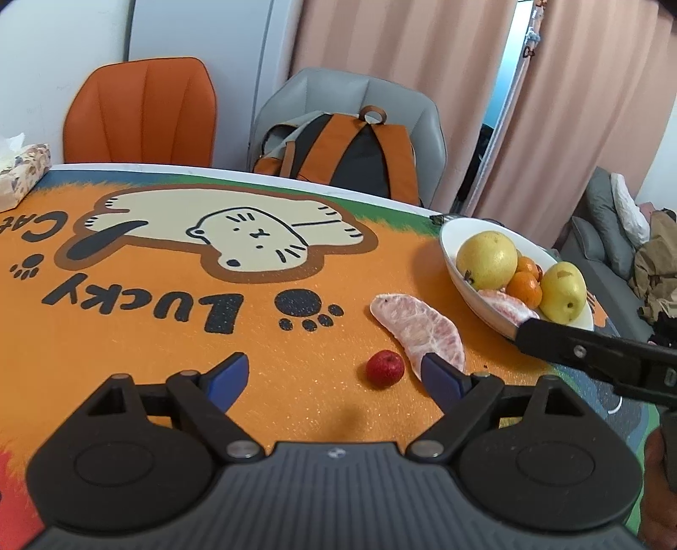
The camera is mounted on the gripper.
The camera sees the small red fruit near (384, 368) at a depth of 19.7 cm.
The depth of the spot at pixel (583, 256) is 144.0 cm.
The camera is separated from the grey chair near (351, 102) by 71.3 cm.
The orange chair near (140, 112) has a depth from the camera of 69.4 cm.
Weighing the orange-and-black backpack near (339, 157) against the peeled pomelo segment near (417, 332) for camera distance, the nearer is the peeled pomelo segment.
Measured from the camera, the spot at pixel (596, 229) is 145.4 cm away.
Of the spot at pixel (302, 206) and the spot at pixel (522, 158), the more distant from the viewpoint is the spot at pixel (522, 158).
